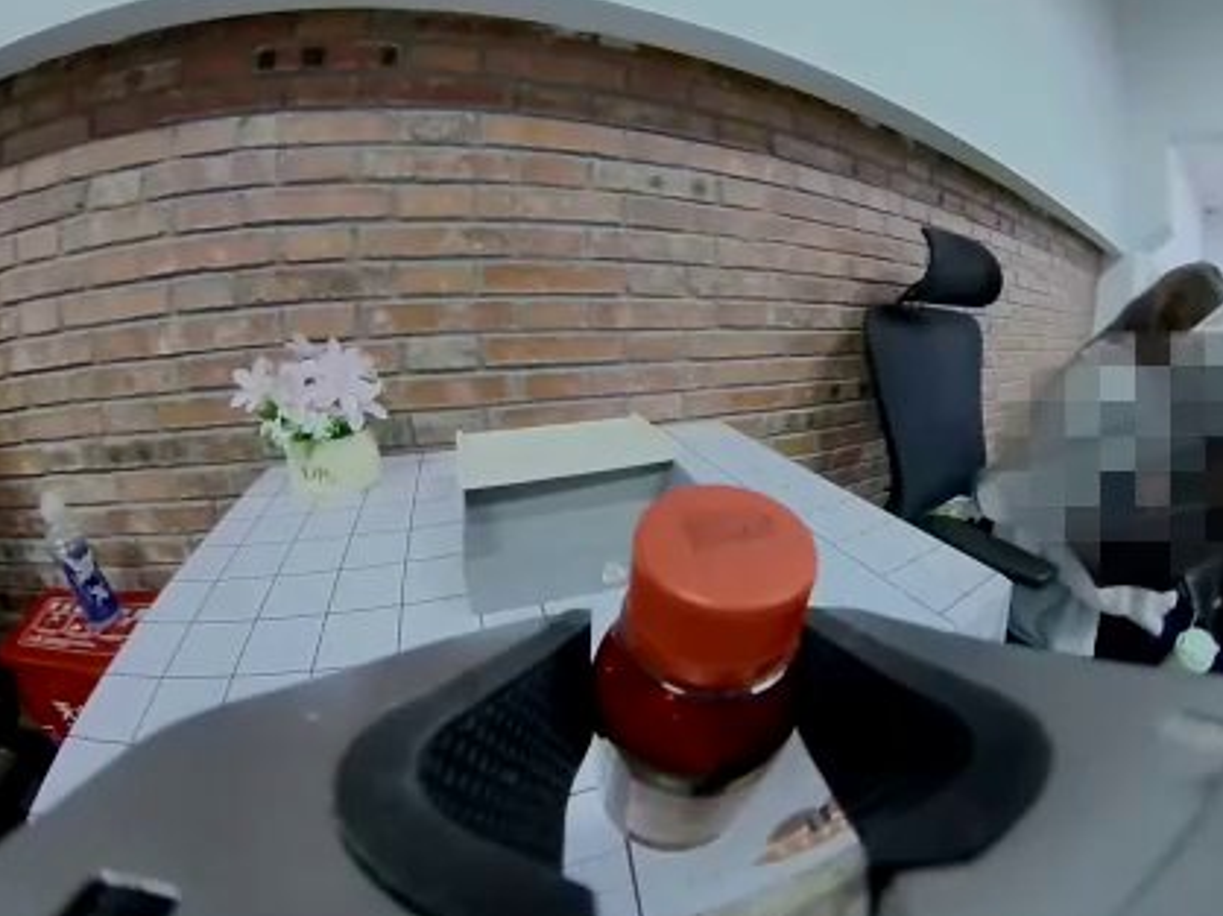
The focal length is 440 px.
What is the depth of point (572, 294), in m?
0.716
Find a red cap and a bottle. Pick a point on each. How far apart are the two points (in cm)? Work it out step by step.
Red cap: pixel (721, 583), depth ≈ 6.0 cm
Bottle: pixel (694, 657), depth ≈ 6.2 cm
Difference across the image ≈ 1.4 cm
Depth difference = 6.2 − 6.0 = 0.2 cm
Total distance = √(difference across the image² + depth difference²) = √(1.4² + 0.2²) = 1.4 cm
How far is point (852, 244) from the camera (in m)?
0.957
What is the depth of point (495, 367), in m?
0.687
